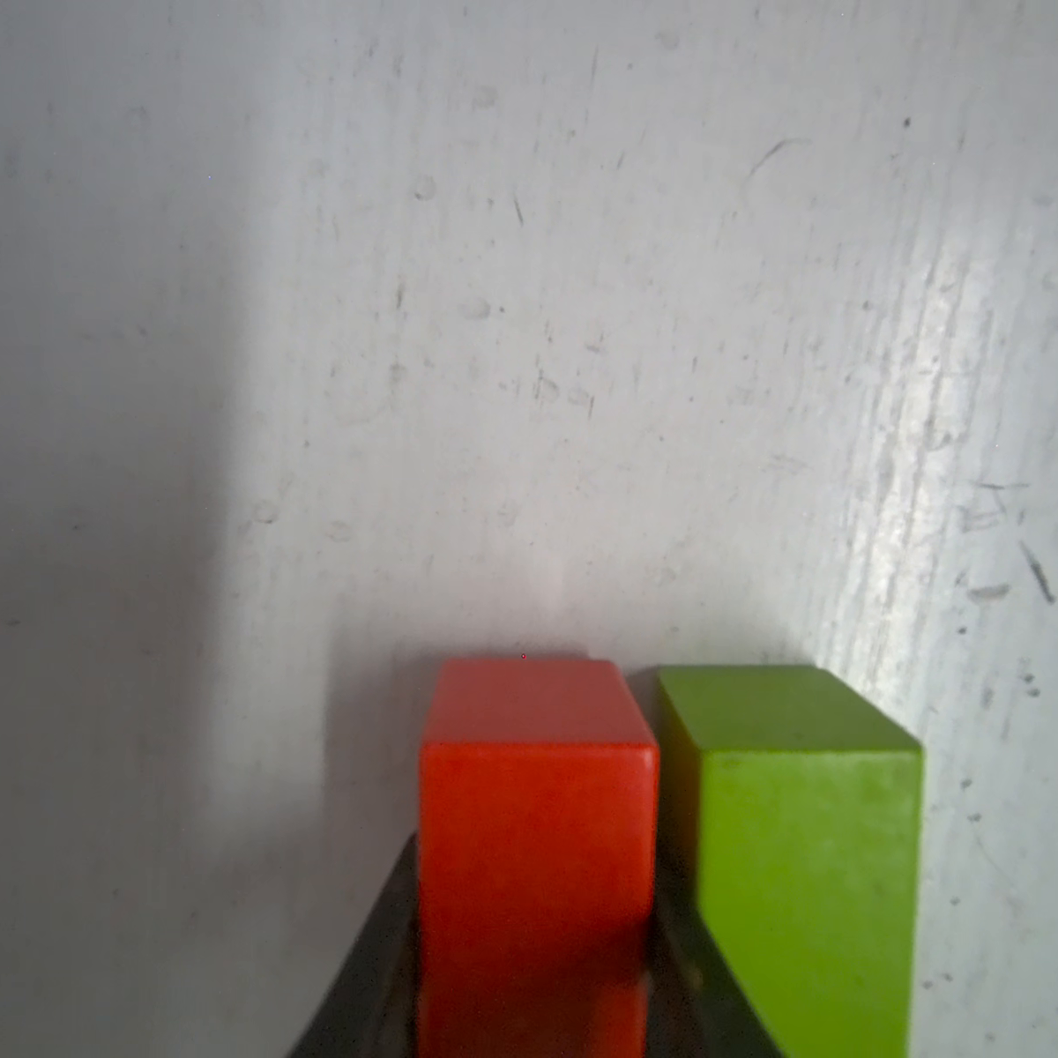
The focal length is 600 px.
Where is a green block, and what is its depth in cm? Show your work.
Pixel: (789, 765)
Endpoints: (683, 862), (917, 862)
Span in the image = 917 - 683 = 234 px
Real span ≈ 3.0 cm
Depth = focal length × real span / span in the image = 600 × 3.0 / 234 = 7.7 cm
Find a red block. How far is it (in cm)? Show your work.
Pixel: (536, 839)
Endpoints: (419, 858), (653, 858)
Span in the image = 653 - 419 = 234 px
Real span ≈ 2.9 cm
Depth = focal length × real span / span in the image = 600 × 2.9 / 234 = 7.4 cm
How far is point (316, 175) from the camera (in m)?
0.100
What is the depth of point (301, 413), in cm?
10.4
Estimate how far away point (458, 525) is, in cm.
10.4
